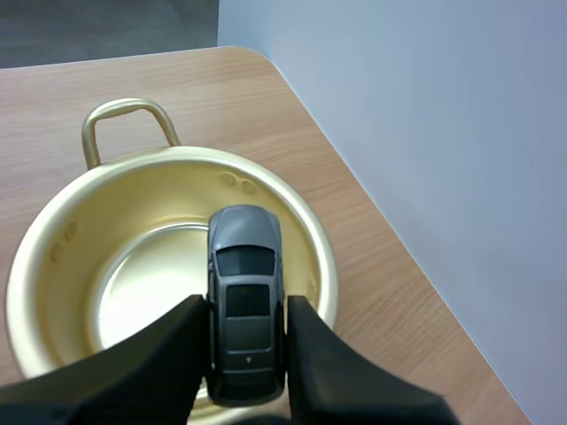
[request] Out of pixel column 59, row 153 and pixel column 272, row 131, which is closer in? Use a full sentence.
[reply] Of pixel column 59, row 153 and pixel column 272, row 131, the one in front from the camera's view is pixel column 59, row 153.
[request] So how far away from us is pixel column 420, row 121 in this picture? Roughly is fine. Use a full sentence.
[reply] Pixel column 420, row 121 sits 0.25m from the camera.
[request] I want to know how far pixel column 223, row 400 is from the camera. Roughly is fine. Use a full sentence.
[reply] The distance between the lens and pixel column 223, row 400 is 0.11m.
[request] Can you tell me which is farther away, pixel column 239, row 149 or pixel column 40, row 188? Use a full sentence.
[reply] Out of pixel column 239, row 149 and pixel column 40, row 188, the one further from the camera is pixel column 239, row 149.
[request] Could you estimate how far pixel column 417, row 178 is from the camera? Roughly is fine. Use a full sentence.
[reply] The distance from the camera to pixel column 417, row 178 comes out to 0.27m.
